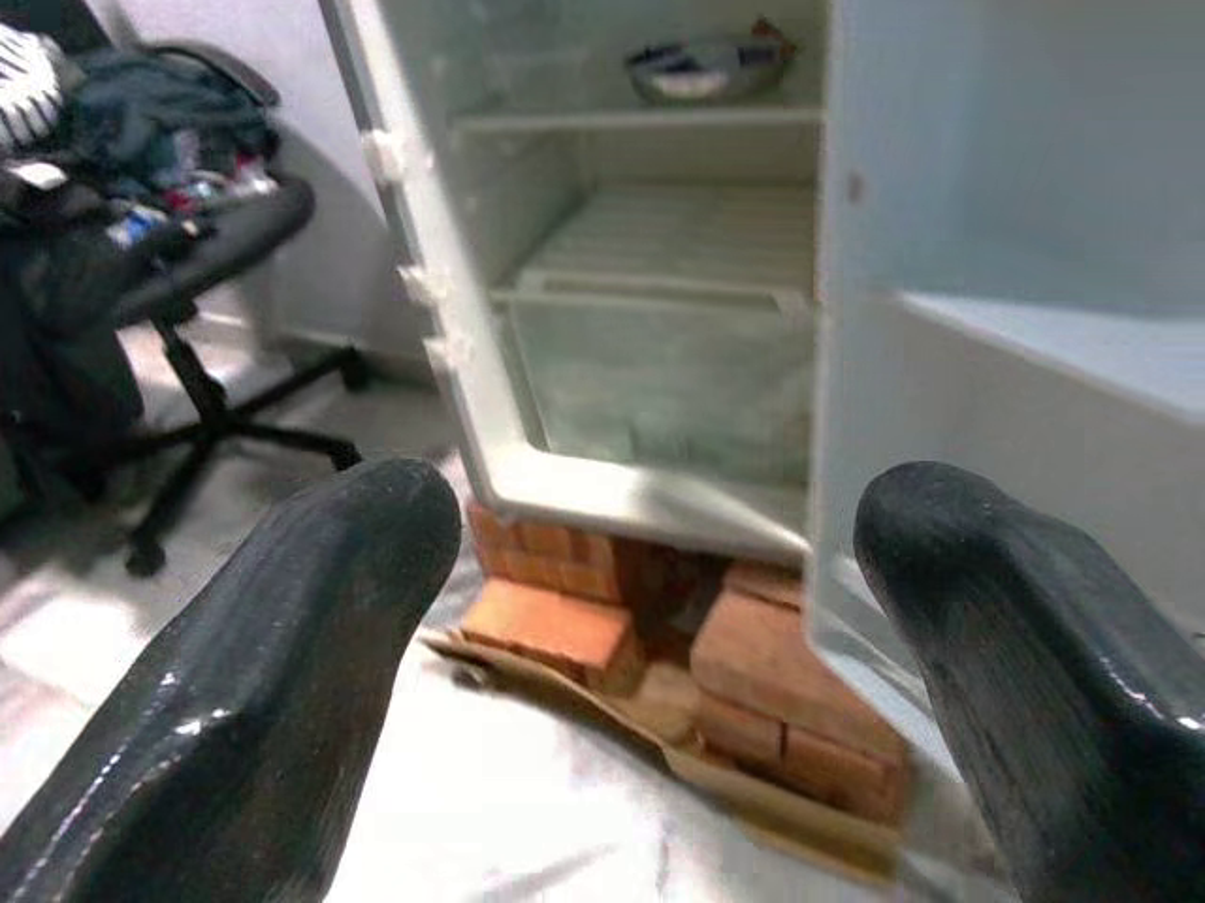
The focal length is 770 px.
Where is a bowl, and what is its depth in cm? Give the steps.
Position in the image: (701, 70)
Opposite edges: (632, 81), (789, 59)
Span in pixels = √((789 − 632)² + (81 − 59)²) = 159 px
True span ≈ 13.1 cm
Depth = focal length × true span / span in pixels = 770 × 13.1 / 159 = 63.4 cm
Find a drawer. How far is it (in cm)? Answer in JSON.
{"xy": [659, 377], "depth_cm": 82.2}
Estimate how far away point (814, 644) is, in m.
0.65
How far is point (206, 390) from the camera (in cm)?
136.4
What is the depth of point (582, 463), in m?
0.92
